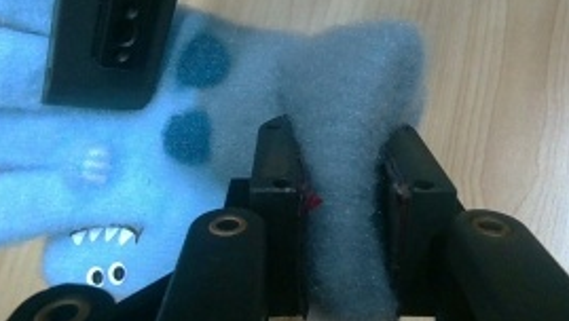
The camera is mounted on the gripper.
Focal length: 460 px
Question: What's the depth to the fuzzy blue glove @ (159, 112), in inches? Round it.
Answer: Roughly 4 in.

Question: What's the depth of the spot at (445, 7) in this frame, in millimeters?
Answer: About 233 mm.

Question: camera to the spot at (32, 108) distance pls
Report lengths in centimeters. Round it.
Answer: It's 11 cm away.

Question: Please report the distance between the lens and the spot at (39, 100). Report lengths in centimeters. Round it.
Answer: Roughly 11 cm.

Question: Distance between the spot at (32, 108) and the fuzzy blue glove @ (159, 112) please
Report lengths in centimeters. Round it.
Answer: Around 3 cm, point to point.

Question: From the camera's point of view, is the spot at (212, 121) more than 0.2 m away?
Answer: no

